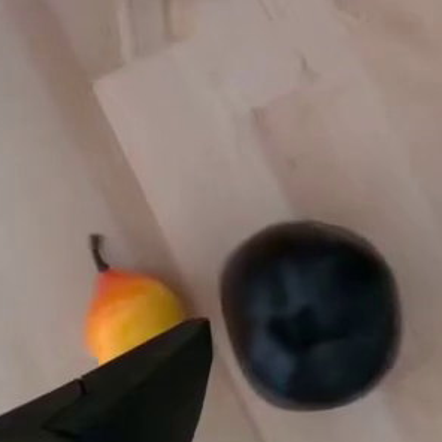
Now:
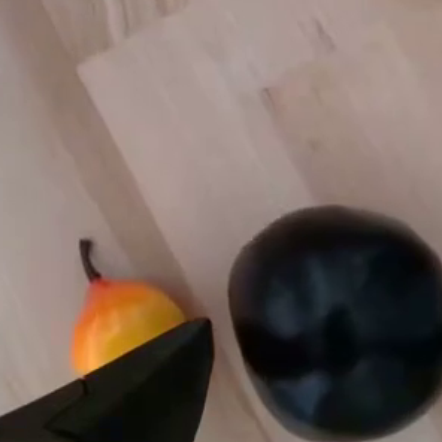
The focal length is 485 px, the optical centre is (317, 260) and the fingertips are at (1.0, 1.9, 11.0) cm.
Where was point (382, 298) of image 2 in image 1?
[341, 299]
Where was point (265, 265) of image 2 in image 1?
[248, 269]
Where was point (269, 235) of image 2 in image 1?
[252, 243]
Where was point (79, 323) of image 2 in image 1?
[91, 308]
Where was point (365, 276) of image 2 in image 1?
[328, 282]
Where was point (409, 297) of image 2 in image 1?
[363, 299]
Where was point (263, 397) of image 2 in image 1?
[244, 374]
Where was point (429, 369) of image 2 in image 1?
[377, 355]
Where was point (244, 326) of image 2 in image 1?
[231, 315]
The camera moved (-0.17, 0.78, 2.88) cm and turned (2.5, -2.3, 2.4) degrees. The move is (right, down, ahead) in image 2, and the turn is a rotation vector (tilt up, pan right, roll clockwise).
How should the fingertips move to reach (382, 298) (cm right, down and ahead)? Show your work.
Match in image 1: (341, 299)
Lens distortion: small
Without the rotation = (341, 299) rotated by (-2.5, 2.3, -2.4) degrees = (363, 319)
Shift in y = 319 - 298 = 21 px
Pixels from centre = 319 - 260 = 59 px
Depth = (focal length * move down - pixels from centre * move ahead) / shift = (485 * 0.78 - 59 * 2.88) / 21 = (378.3 - 169.92) / 21 = 208.38 / 21 = 9.9 cm
Right of the camera = (x - centre x) * depth / focal length = (382 - 317) * 9.9 / 485 = 1.3 cm
Down from the camera = (y - centre y) * depth / focal length = (298 - 260) * 9.9 / 485 = 0.8 cm
From the fingertips = (right, down, depth) - fingertips = (1.3, 0.8, 9.9) - (1.0, 1.9, 11.0) = (0.3, -1.1, -1.1) cm
Would closing now pinch that exact spot? maybe
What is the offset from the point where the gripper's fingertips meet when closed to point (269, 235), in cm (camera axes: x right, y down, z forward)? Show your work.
Match in image 1: (252, 243)
Lens distortion: small
Without the rotation = (252, 243) rotated by (-2.5, 2.3, -2.4) degrees = (272, 267)
Shift in y = 267 - 235 = 32 px
Pixels from centre = 267 - 260 = 7 px
Depth = (focal length * move down - pixels from centre * move ahead) / shift = (485 * 0.78 - 7 * 2.88) / 32 = (378.3 - 20.16) / 32 = 358.14 / 32 = 11.2 cm
Right of the camera = (x - centre x) * depth / focal length = (269 - 317) * 11.2 / 485 = -1.1 cm
Down from the camera = (y - centre y) * depth / focal length = (235 - 260) * 11.2 / 485 = -0.6 cm
From the fingertips = (right, down, depth) - fingertips = (-1.1, -0.6, 11.2) - (1.0, 1.9, 11.0) = (-2.1, -2.5, 0.2) cm
Would closing now pinch that exact spot? no
